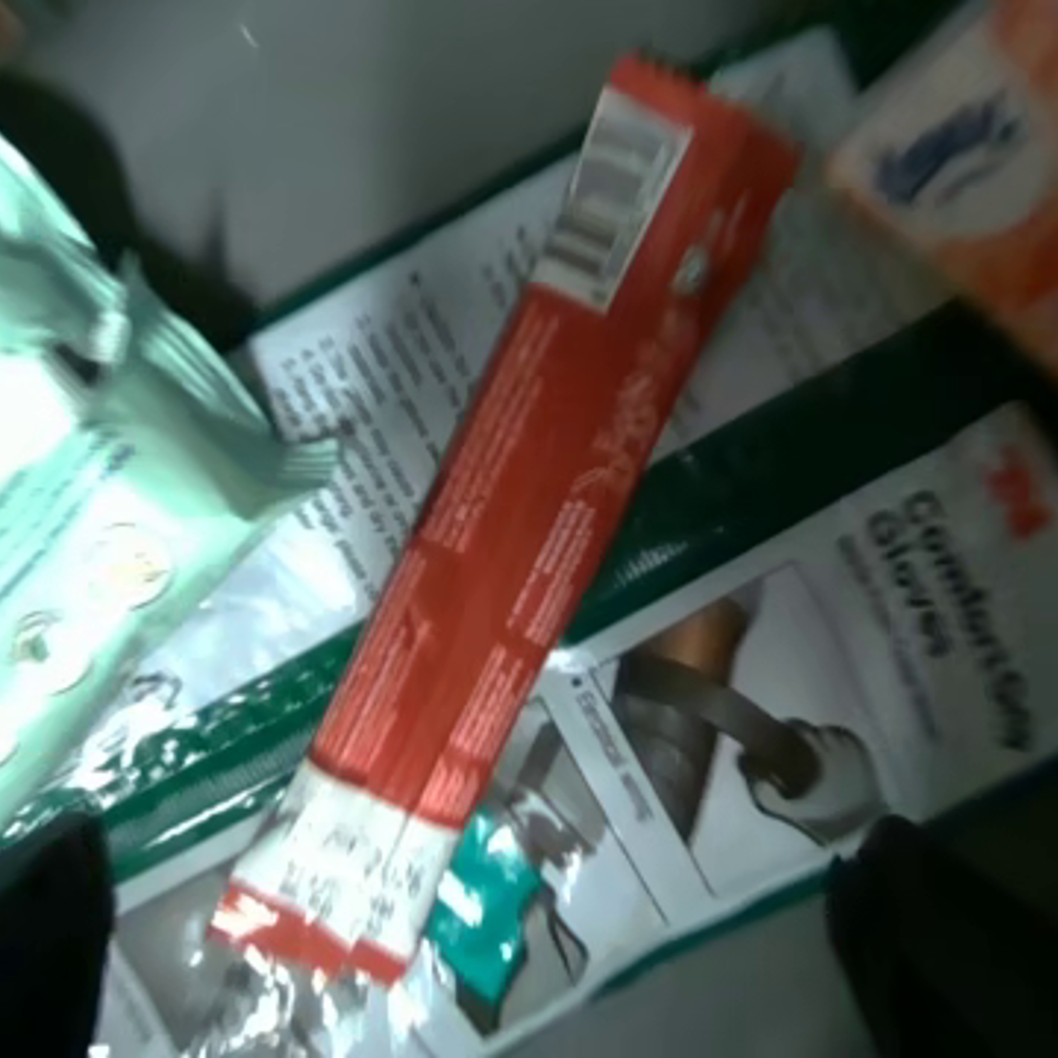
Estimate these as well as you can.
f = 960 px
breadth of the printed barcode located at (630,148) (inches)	0.5
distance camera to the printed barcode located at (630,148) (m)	0.147
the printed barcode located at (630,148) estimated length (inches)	1.2
